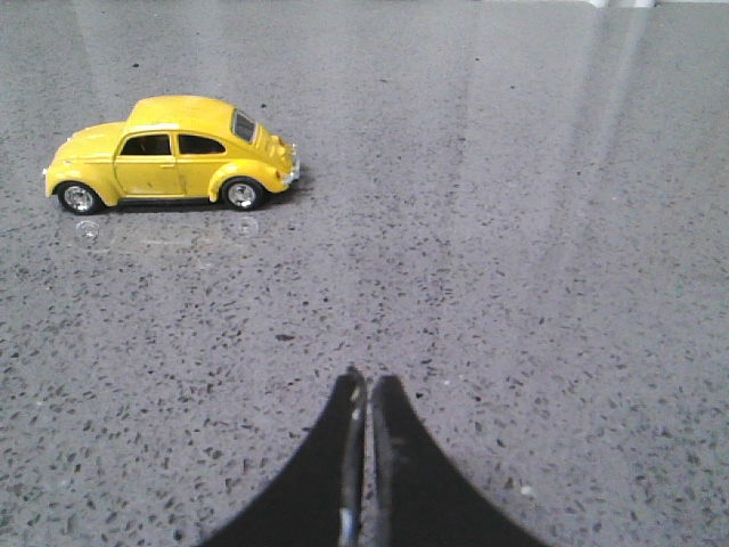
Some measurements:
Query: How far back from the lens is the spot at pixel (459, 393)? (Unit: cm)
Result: Around 17.2cm
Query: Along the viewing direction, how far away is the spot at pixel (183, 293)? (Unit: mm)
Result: Around 207mm
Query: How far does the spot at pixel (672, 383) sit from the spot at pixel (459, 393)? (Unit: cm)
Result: Around 6.8cm
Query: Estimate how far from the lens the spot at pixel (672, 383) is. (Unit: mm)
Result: Around 177mm
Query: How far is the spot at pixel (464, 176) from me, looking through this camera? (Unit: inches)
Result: Around 11.2in
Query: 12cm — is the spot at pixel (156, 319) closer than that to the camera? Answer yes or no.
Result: No
